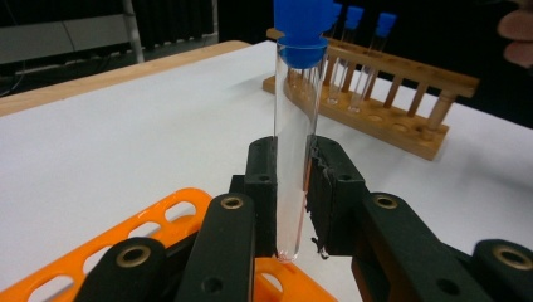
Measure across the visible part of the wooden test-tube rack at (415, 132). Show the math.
Actual span ~ 9.2 cm
Opposite edges: (382, 140), (405, 59)
Span in the image = sqrt((405 - 382)**2 + (140 - 59)**2) = 84 px
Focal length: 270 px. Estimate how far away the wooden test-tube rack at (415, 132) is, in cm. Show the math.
Depth = focal length * actual span / span in the image = 270 * 9.2 / 84 = 29.6 cm
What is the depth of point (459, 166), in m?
0.296
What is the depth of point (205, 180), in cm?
25.1
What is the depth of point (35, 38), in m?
1.315
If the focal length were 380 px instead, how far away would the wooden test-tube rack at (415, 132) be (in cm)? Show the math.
Depth = focal length * actual span / span in the image = 380 * 9.2 / 84 = 41.6 cm
